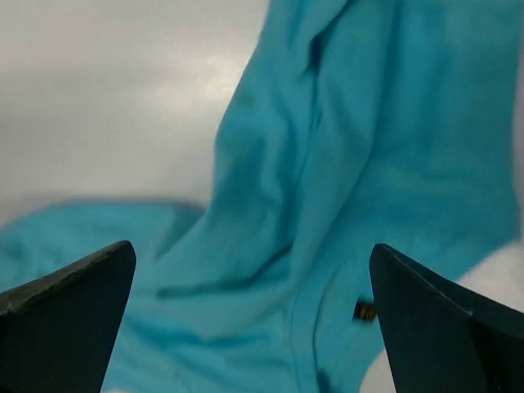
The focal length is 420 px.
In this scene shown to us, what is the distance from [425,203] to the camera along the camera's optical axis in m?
0.24

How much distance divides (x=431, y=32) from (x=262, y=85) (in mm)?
97

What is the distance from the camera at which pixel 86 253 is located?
0.35 m

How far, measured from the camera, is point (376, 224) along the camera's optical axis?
0.850 feet

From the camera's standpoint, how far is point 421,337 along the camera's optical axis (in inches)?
3.95

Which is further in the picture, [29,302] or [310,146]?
[310,146]

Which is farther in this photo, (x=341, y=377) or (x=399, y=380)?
(x=341, y=377)

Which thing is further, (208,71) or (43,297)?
(208,71)

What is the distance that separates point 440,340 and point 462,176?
0.553 feet

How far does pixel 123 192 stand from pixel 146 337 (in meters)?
0.13

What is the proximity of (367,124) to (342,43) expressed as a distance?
0.05 metres

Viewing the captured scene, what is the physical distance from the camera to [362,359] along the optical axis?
0.977 feet

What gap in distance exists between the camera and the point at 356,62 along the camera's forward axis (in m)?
0.23

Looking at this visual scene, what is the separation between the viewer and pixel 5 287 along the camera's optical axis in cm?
39.4

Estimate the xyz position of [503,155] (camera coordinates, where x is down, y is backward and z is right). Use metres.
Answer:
(-0.022, -0.223, 0.132)

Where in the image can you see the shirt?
(361, 161)

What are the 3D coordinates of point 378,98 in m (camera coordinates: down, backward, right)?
(-0.056, -0.233, 0.066)

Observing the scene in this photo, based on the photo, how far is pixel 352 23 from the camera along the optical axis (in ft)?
0.74
